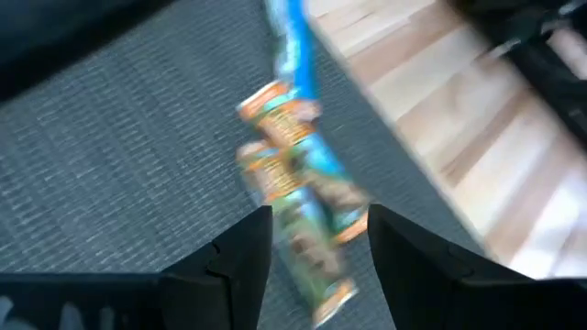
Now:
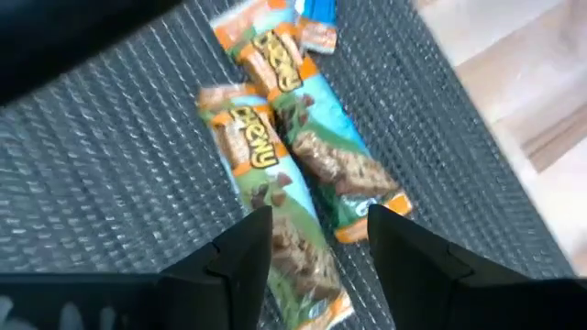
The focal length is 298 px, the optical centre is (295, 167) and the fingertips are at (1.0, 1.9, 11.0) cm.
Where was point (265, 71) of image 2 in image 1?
[276, 133]
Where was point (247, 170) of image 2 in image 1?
[272, 198]
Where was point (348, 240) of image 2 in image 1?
[344, 241]
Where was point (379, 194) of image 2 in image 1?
[358, 207]
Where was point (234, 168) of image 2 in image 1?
[264, 198]
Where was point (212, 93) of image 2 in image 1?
[244, 150]
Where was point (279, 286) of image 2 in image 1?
[302, 277]
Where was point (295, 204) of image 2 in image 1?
[308, 218]
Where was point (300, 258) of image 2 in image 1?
[315, 255]
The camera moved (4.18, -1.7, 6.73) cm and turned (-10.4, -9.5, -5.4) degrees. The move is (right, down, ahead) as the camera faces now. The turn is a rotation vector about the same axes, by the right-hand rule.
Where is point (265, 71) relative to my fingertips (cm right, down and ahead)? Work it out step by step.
In image 1: (276, 133)
Lens distortion: small
Without the rotation = (276, 133) rotated by (10.4, 9.5, 5.4) degrees = (332, 77)
Shift in x = 332 - 265 = 67 px
Pixels from centre = 332 - 295 = 37 px
Depth = (focal length × move right - pixels from centre × move ahead) / shift = (298 × 4.18 - 37 × 6.73) / 67 = (1245.64 - 249.01) / 67 = 996.63 / 67 = 14.9 cm
Right of the camera = (x - centre x) × depth / focal length = (265 - 295) × 14.9 / 298 = -1.5 cm
Down from the camera = (y - centre y) × depth / focal length = (71 - 167) × 14.9 / 298 = -4.8 cm
Offset = (right, down, depth) - fingertips = (-1.5, -4.8, 14.9) - (1.0, 1.9, 11.0) = (-2.5, -6.7, 3.9) cm
Between the fingers? no
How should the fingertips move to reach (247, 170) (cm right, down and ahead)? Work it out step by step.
In image 1: (272, 198)
Lens distortion: small
Without the rotation = (272, 198) rotated by (10.4, 9.5, 5.4) degrees = (321, 144)
Shift in x = 321 - 247 = 74 px
Pixels from centre = 321 - 295 = 26 px
Depth = (focal length × move right - pixels from centre × move ahead) / shift = (298 × 4.18 - 26 × 6.73) / 74 = (1245.64 - 174.98) / 74 = 1070.66 / 74 = 14.5 cm
Right of the camera = (x - centre x) × depth / focal length = (247 - 295) × 14.5 / 298 = -2.3 cm
Down from the camera = (y - centre y) × depth / focal length = (170 - 167) × 14.5 / 298 = 0.1 cm
Offset = (right, down, depth) - fingertips = (-2.3, 0.1, 14.5) - (1.0, 1.9, 11.0) = (-3.3, -1.8, 3.5) cm
Between the fingers? no
